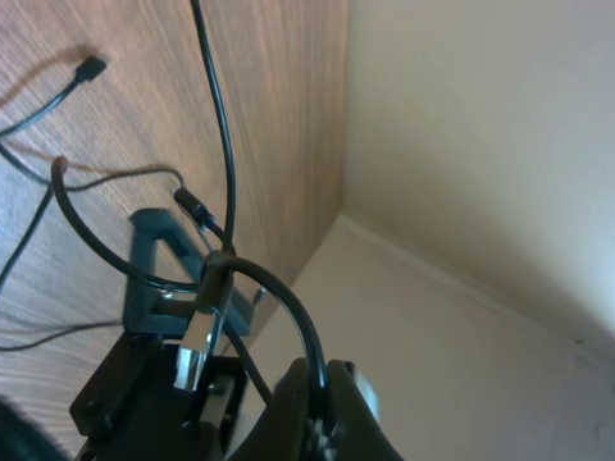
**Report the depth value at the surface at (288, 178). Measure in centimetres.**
64.2 centimetres

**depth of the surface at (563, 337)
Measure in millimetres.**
906 millimetres

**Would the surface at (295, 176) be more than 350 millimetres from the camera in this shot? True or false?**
true

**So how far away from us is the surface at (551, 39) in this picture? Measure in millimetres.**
420 millimetres

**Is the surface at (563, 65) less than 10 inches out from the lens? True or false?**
false

